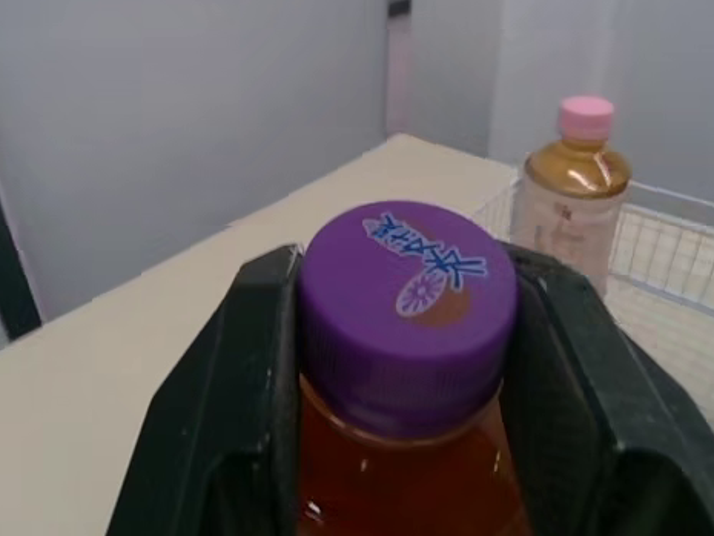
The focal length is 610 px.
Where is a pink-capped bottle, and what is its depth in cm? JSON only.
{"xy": [575, 178], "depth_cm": 34.9}
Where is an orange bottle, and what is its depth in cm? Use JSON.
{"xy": [407, 289], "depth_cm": 8.0}
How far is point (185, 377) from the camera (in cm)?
6.7
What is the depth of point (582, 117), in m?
0.34
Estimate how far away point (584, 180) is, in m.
0.35
